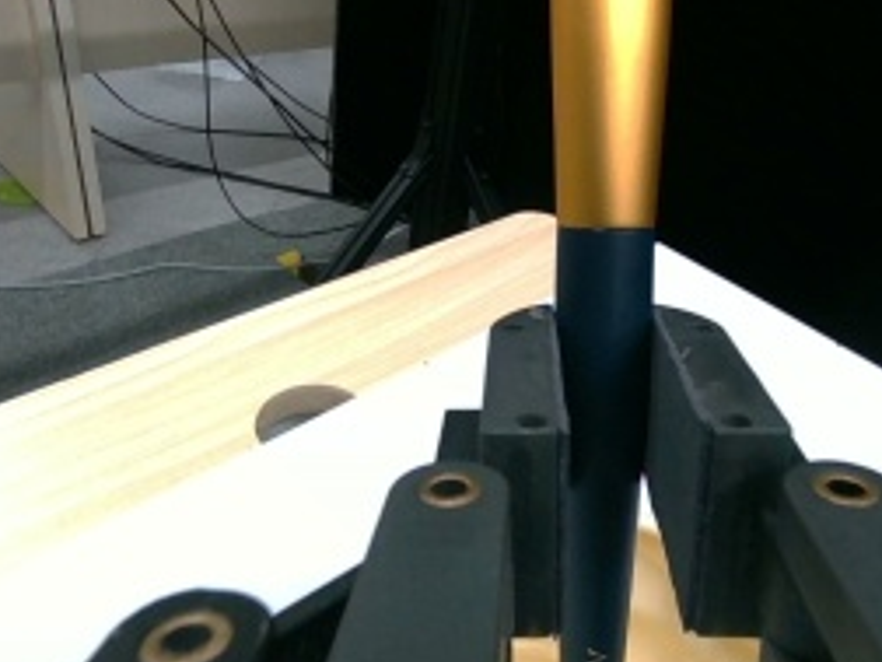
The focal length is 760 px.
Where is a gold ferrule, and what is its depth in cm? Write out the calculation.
Position in the image: (617, 103)
Edge pixels: (554, 63), (666, 63)
Apparent size = 666 − 554 = 112 px
True size ≈ 1.2 cm
Depth = focal length × true size / apparent size = 760 × 1.2 / 112 = 8.1 cm
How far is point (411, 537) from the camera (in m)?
0.062
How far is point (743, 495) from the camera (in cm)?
7.5
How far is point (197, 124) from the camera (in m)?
1.965
